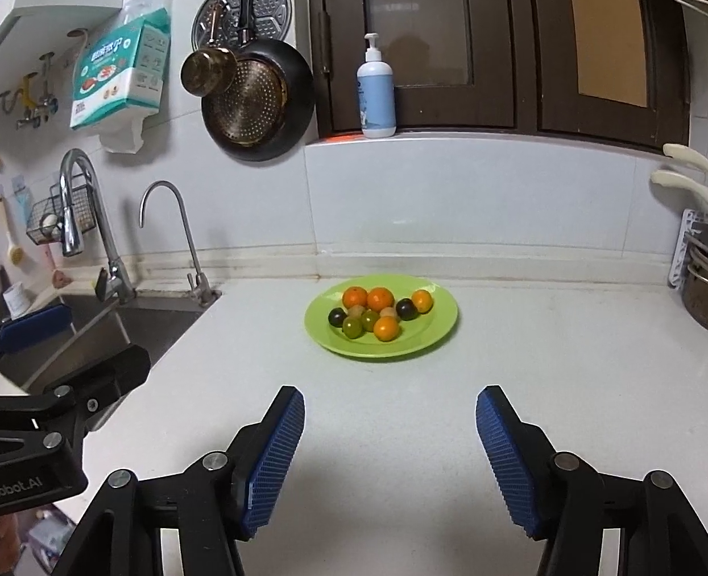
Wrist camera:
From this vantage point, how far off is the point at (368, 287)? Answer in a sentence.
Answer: From where the picture was taken, the point at (368, 287) is about 562mm away.
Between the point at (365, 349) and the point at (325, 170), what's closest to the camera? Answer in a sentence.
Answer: Out of the point at (365, 349) and the point at (325, 170), closest to the camera is the point at (365, 349).
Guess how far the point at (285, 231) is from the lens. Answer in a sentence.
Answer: The distance from the camera to the point at (285, 231) is 641mm.
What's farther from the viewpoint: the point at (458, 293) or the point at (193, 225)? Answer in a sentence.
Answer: Of the two, the point at (458, 293) and the point at (193, 225), the farther is the point at (193, 225).
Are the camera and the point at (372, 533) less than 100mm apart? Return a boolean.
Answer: False
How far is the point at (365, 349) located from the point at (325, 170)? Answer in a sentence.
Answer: The estimated distance from the point at (325, 170) to the point at (365, 349) is 316mm.
